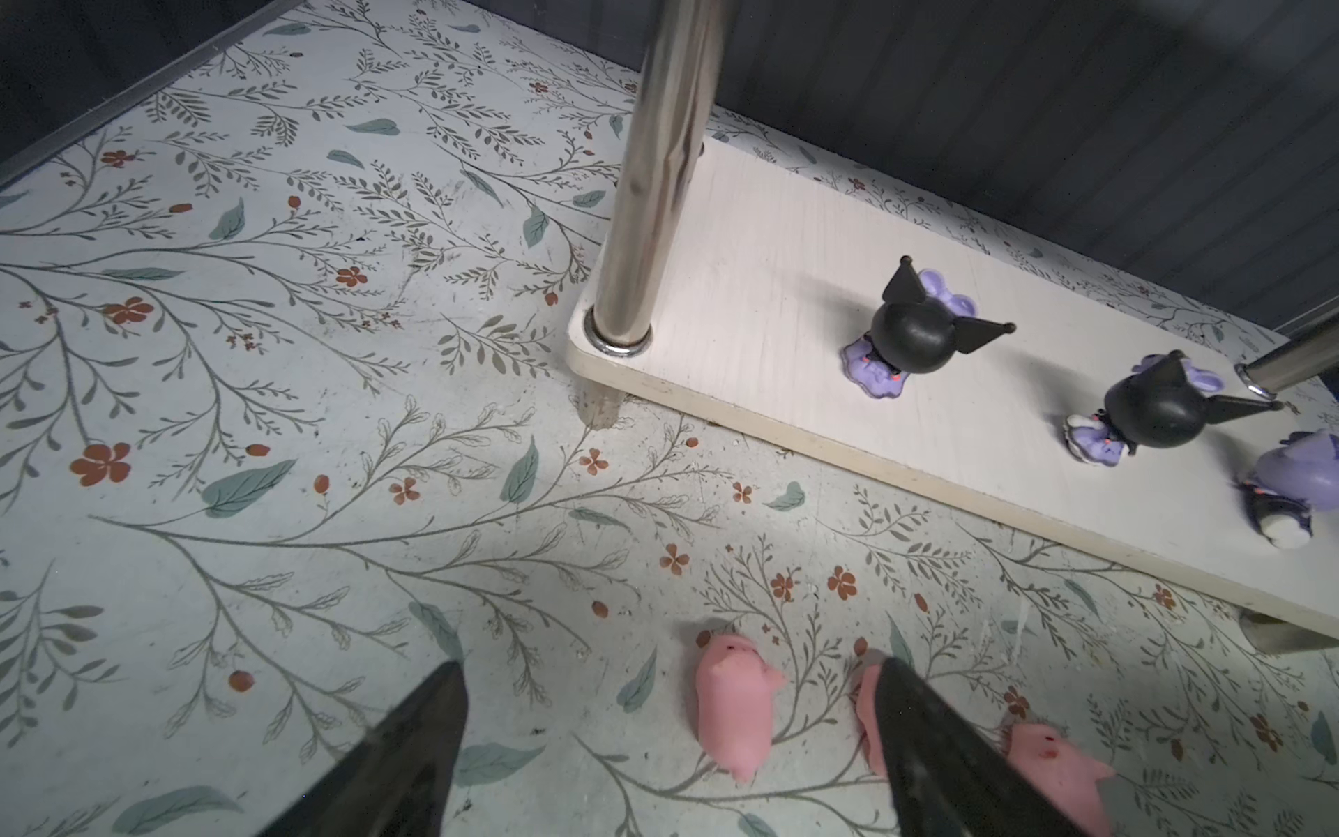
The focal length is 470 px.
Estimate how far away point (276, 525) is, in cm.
19.3
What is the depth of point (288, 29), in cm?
34.9
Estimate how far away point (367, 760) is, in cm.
6.8
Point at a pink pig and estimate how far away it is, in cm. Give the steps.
Position in the image: (736, 681)
Edges: (699, 700), (773, 716)
Span in pixels = √((773 - 699)² + (716 - 700)²) = 76 px
Real span ≈ 3.0 cm
Depth = focal length · real span / span in pixels = 470 · 3.0 / 76 = 18.6 cm
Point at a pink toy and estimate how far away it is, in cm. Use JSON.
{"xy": [1048, 759], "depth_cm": 20.9}
